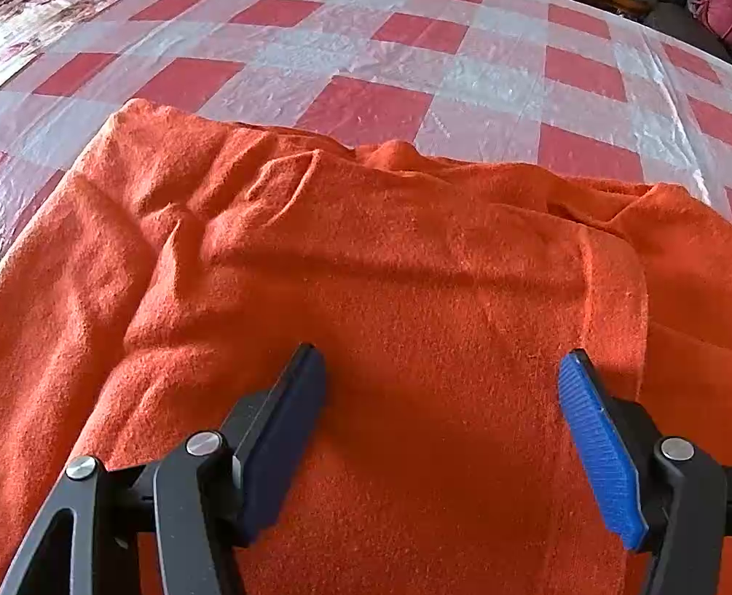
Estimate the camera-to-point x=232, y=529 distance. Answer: 6.6 cm.
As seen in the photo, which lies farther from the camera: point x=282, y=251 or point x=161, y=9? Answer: Point x=161, y=9.
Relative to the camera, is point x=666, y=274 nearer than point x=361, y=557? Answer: No.
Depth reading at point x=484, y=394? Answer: 11.9 cm.
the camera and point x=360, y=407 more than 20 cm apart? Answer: No.
